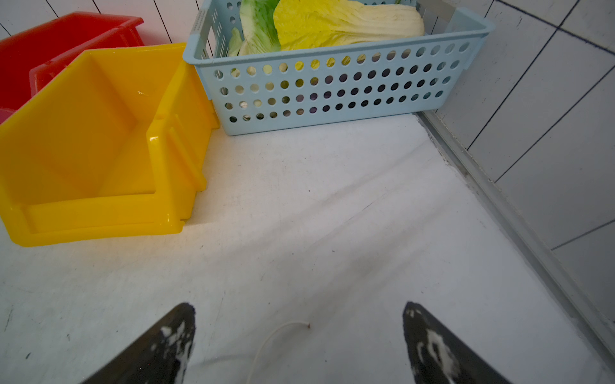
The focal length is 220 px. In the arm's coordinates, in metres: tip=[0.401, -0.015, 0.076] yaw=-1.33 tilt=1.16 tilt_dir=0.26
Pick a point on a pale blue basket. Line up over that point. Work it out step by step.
Pale blue basket: pixel (404, 76)
Spot straight below the gripper: (302, 336)
Offset right in the picture ≈ 0.107 m
Offset up in the picture ≈ 0.210 m
Picture right, in the arm's axes = (cos(yaw), sin(yaw)) = (cos(-1.33), sin(-1.33)) = (0.238, -0.971)
Picture up, in the arm's axes = (-sin(yaw), cos(yaw)) = (0.971, 0.238)
Move = offset right * picture right + offset up * picture up = 0.107 * (0.238, -0.971) + 0.210 * (0.971, 0.238) = (0.229, -0.054) m
Target = tip + move = (0.401, -0.015) + (0.229, -0.054) = (0.630, -0.069) m
Length of the move = sqrt(0.229^2 + (-0.054)^2) = 0.235 m
Lined up already (within 0.02 m)? 0.235 >= 0.02, so no
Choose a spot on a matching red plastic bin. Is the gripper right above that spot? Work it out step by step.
Matching red plastic bin: pixel (48, 47)
Spot straight below the gripper: (302, 336)
Offset right in the picture ≈ -0.339 m
Offset up in the picture ≈ 0.295 m
Picture right, in the arm's axes = (cos(yaw), sin(yaw)) = (cos(-1.33), sin(-1.33)) = (0.238, -0.971)
Picture up, in the arm's axes = (-sin(yaw), cos(yaw)) = (0.971, 0.238)
Move = offset right * picture right + offset up * picture up = -0.339 * (0.238, -0.971) + 0.295 * (0.971, 0.238) = (0.206, 0.399) m
Target = tip + move = (0.401, -0.015) + (0.206, 0.399) = (0.607, 0.384) m
Length of the move = sqrt(0.206^2 + 0.399^2) = 0.449 m
Lined up (within 0.02 m)? 0.449 >= 0.02, so no
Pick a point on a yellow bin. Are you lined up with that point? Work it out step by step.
Yellow bin: pixel (103, 146)
Spot straight below the gripper: (302, 336)
Offset right in the picture ≈ -0.208 m
Offset up in the picture ≈ 0.153 m
Picture right, in the arm's axes = (cos(yaw), sin(yaw)) = (cos(-1.33), sin(-1.33)) = (0.238, -0.971)
Picture up, in the arm's axes = (-sin(yaw), cos(yaw)) = (0.971, 0.238)
Move = offset right * picture right + offset up * picture up = -0.208 * (0.238, -0.971) + 0.153 * (0.971, 0.238) = (0.099, 0.238) m
Target = tip + move = (0.401, -0.015) + (0.099, 0.238) = (0.500, 0.223) m
Length of the move = sqrt(0.099^2 + 0.238^2) = 0.258 m
Lined up (within 0.02 m)? 0.258 >= 0.02, so no
